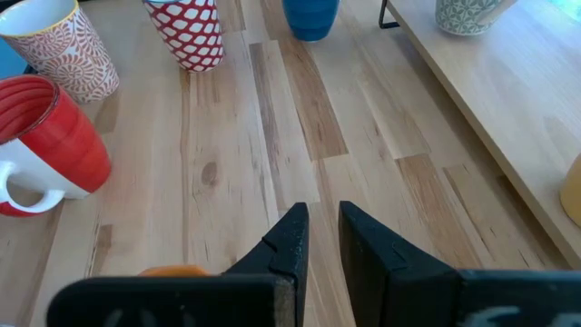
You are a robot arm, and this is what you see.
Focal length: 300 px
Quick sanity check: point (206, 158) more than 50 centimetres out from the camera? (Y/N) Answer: N
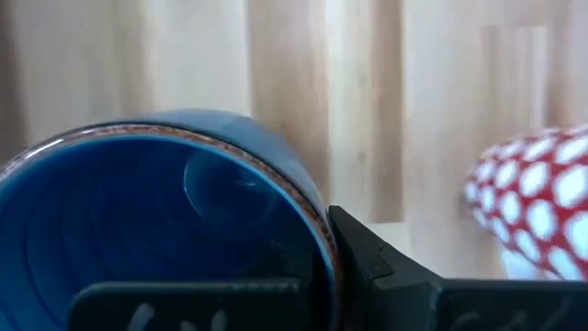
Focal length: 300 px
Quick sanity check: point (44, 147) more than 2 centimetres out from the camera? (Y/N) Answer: Y
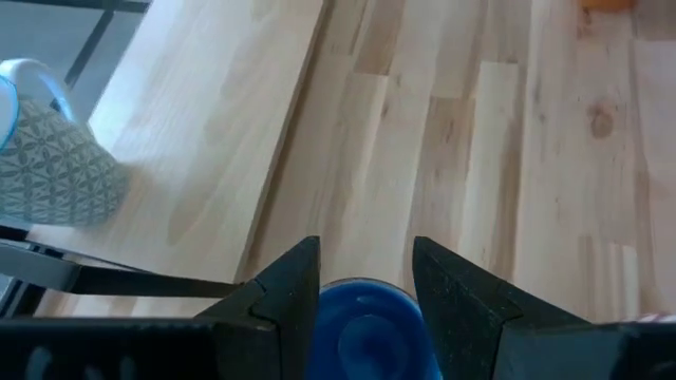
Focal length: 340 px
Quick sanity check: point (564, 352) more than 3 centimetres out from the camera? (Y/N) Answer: Y
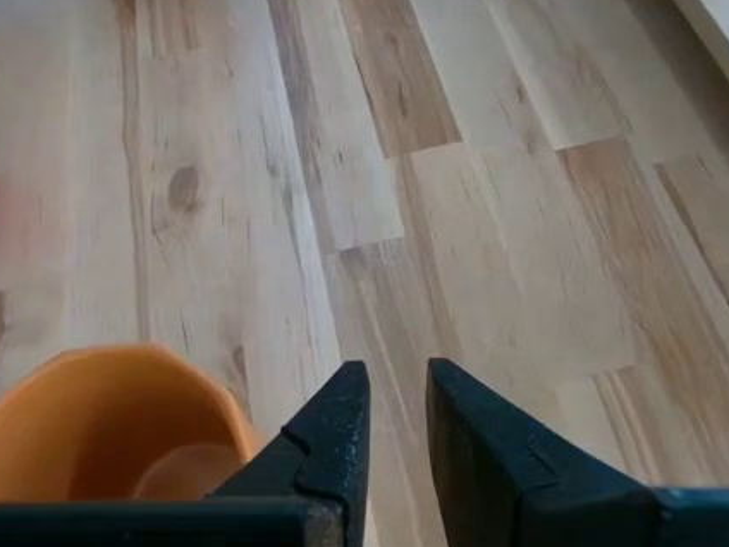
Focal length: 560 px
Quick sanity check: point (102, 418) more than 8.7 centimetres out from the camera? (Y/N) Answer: Y
